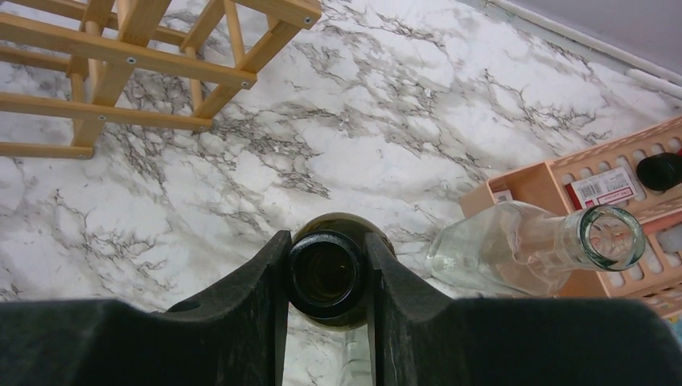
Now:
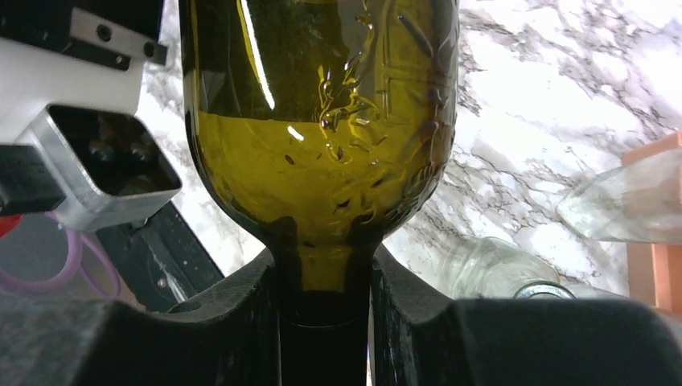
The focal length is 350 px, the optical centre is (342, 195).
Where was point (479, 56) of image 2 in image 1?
[312, 142]
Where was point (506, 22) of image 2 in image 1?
[326, 105]
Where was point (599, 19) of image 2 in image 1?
[402, 88]
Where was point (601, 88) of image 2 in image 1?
[423, 146]
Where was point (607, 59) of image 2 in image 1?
[419, 121]
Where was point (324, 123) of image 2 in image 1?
out of view
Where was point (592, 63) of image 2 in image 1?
[409, 126]
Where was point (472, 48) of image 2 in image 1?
[304, 136]
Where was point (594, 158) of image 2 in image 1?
[439, 209]
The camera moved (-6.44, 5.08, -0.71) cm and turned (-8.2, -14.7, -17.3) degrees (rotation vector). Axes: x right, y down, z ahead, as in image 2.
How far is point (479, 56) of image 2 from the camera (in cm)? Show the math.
Match in image 1: (312, 142)
Lens distortion: small
Corrected for the turn = (312, 142) rotated by (8.2, 14.7, 17.3) degrees = (428, 95)
Shift in x = 428 - 479 = -51 px
Pixels from centre = 428 - 342 = 86 px
Depth = (focal length × move right - pixels from centre × move ahead) / shift = (350 × (-6.44) - 86 × (-0.71)) / (-51) = (-2254 - (-61.06)) / (-51) = -2192.94 / (-51) = 43.0 cm
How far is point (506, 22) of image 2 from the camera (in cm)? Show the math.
Match in image 1: (326, 105)
Lens distortion: small
Corrected for the turn = (326, 105) rotated by (8.2, 14.7, 17.3) degrees = (455, 59)
Shift in x = 455 - 506 = -51 px
Pixels from centre = 455 - 342 = 113 px
Depth = (focal length × move right - pixels from centre × move ahead) / shift = (350 × (-6.44) - 113 × (-0.71)) / (-51) = (-2254 - (-80.23)) / (-51) = -2173.77 / (-51) = 42.6 cm
